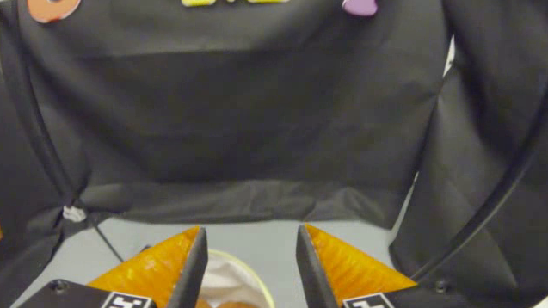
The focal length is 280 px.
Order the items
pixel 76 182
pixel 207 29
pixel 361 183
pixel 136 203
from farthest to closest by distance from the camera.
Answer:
pixel 361 183 > pixel 136 203 > pixel 76 182 > pixel 207 29

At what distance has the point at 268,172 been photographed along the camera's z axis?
1.16 meters

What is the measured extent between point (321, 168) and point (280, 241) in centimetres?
42.7

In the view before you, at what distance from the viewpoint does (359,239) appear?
1263mm

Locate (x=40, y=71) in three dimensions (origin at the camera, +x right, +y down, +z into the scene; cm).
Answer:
(-84.3, -30.9, 69.0)

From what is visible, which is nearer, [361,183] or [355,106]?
[355,106]

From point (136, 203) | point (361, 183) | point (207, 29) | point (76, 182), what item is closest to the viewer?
point (207, 29)

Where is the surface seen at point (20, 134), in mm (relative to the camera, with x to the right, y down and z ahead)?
(-810, -37, 605)

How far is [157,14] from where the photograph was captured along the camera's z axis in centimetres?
68.8

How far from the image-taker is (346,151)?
3.749ft

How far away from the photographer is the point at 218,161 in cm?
106.8

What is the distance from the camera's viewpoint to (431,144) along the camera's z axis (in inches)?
37.58

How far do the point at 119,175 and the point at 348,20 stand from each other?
3.631ft

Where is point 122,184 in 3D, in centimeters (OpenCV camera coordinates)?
(-63.6, 16.4, 104.5)

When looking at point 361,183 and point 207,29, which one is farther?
point 361,183

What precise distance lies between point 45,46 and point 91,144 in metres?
0.47

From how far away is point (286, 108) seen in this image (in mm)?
958

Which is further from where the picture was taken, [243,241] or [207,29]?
[243,241]

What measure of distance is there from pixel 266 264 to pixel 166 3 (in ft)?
3.85

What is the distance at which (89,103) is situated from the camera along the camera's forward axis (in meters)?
0.81

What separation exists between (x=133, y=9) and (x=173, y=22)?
0.14 m

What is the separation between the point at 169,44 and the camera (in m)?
0.75

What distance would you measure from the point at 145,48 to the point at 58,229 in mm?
913
